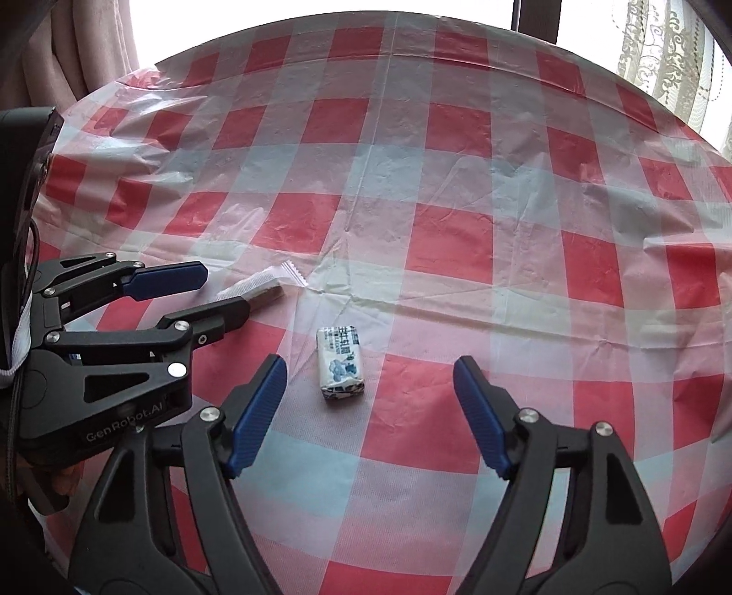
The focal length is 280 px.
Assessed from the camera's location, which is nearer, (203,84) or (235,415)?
(235,415)

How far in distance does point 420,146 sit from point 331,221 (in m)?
0.098

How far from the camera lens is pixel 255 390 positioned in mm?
86

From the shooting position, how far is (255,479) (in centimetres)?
10.1

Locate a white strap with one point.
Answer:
(17,348)

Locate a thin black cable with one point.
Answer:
(34, 264)

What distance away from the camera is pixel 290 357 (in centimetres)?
14.2

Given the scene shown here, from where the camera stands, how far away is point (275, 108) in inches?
9.47

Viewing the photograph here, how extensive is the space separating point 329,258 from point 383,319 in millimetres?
56

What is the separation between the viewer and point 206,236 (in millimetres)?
201

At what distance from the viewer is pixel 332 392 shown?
0.392 ft

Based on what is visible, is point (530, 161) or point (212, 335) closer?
point (212, 335)

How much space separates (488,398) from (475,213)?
0.141 m

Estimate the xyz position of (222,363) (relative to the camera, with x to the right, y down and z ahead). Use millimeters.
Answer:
(-84, 44, 138)

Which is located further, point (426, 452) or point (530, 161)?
point (530, 161)

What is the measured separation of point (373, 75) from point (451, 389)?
0.277m

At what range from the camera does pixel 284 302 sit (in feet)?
0.534

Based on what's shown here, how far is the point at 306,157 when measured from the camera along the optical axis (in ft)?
0.738

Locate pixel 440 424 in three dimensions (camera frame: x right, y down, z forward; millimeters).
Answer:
(33, 67, 120)
